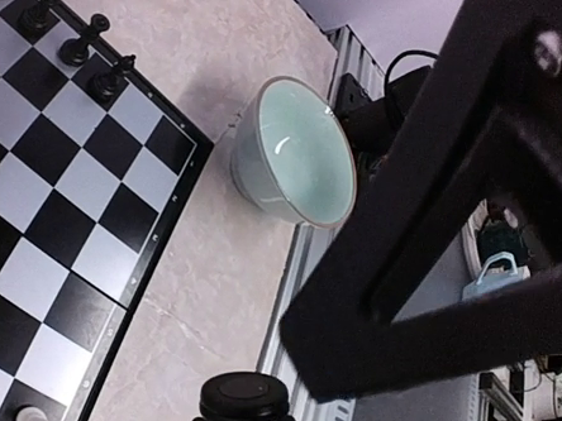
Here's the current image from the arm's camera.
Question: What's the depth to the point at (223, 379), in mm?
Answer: 82 millimeters

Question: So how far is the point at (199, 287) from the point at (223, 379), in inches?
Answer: 8.7 inches

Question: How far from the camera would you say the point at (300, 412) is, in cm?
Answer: 33.7 centimeters

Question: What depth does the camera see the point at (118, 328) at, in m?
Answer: 0.226 meters

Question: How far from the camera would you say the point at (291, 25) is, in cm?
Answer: 50.0 centimeters

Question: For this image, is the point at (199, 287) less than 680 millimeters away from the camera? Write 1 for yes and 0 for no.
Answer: 1

